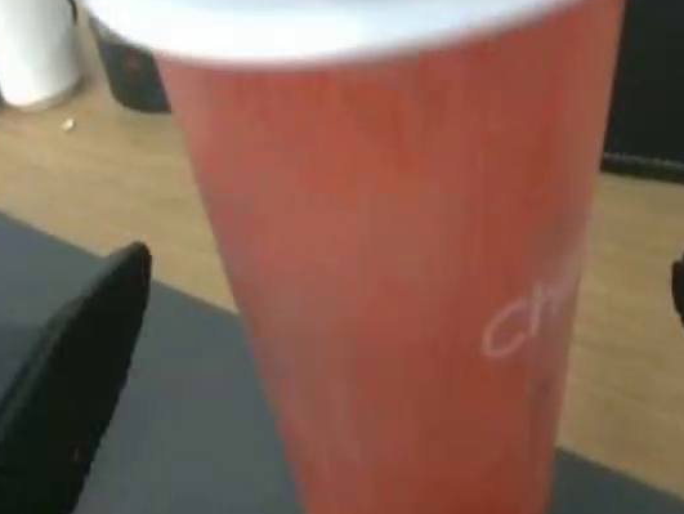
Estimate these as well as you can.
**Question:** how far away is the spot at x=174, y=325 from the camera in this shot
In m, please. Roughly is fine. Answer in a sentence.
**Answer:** The camera sees the spot at x=174, y=325 at a depth of 0.31 m.

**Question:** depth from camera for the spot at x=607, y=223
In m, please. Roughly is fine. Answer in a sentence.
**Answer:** From the lens, the spot at x=607, y=223 is about 0.31 m away.

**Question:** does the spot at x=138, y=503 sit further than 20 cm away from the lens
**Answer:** yes

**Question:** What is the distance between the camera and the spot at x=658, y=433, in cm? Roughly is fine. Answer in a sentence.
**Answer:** In this image, the depth of the spot at x=658, y=433 is roughly 23 cm.

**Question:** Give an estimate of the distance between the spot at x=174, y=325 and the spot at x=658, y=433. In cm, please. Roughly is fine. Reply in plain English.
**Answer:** Straight-line distance, the spot at x=174, y=325 to the spot at x=658, y=433: 21 cm.

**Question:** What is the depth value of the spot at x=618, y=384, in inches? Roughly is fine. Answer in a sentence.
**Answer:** The distance between the lens and the spot at x=618, y=384 is 10 in.

